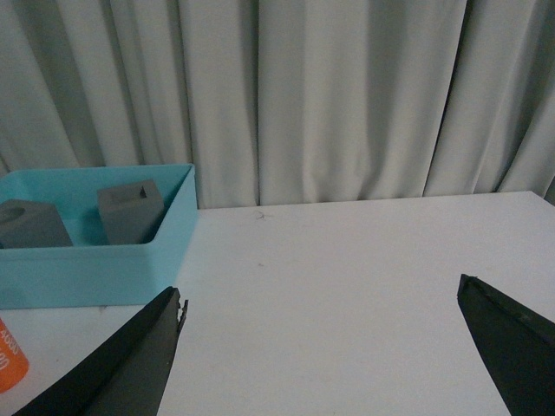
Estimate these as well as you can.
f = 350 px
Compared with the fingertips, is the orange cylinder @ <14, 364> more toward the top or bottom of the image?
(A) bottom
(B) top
(A) bottom
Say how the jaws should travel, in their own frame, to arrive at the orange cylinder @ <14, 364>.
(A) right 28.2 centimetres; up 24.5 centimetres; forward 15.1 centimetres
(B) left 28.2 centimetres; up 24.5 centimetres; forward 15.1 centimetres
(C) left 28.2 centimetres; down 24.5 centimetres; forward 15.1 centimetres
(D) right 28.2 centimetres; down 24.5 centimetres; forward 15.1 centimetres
(C) left 28.2 centimetres; down 24.5 centimetres; forward 15.1 centimetres
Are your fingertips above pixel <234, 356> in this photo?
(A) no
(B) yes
(B) yes
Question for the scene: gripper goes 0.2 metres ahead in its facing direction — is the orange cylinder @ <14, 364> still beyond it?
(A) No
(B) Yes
(A) No
